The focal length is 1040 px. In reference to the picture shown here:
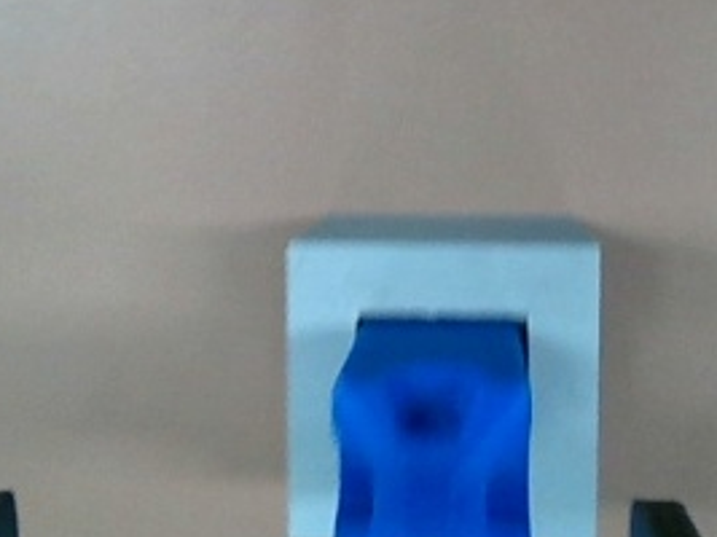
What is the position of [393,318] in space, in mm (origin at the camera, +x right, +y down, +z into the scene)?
(10, 14, 308)

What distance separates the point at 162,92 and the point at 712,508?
0.253m

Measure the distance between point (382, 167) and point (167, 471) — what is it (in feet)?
0.460

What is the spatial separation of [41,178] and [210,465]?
0.125m

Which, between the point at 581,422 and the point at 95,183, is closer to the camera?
the point at 581,422

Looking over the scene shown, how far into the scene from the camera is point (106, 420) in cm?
40.3

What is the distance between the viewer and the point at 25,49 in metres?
0.384

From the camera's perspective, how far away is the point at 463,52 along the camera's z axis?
0.368m

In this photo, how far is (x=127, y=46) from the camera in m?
0.380

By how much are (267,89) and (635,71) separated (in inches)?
5.26

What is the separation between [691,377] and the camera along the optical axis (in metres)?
0.377

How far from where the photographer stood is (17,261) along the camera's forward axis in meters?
0.397

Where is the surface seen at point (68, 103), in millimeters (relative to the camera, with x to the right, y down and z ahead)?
(-108, -62, 386)

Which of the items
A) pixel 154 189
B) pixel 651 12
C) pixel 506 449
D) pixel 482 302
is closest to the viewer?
pixel 506 449

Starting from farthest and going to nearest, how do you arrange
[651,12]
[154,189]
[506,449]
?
[154,189] → [651,12] → [506,449]

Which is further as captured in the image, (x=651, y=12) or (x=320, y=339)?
(x=651, y=12)

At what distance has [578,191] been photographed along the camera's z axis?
371mm

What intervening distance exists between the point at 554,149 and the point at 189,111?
0.135 metres

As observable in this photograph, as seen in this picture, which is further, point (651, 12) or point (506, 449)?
point (651, 12)

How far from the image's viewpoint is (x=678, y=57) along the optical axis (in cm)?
36.0

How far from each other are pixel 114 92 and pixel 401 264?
14.4 centimetres

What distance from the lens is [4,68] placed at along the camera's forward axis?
0.386 m

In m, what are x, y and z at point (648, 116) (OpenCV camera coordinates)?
(0.104, -0.055, 0.365)
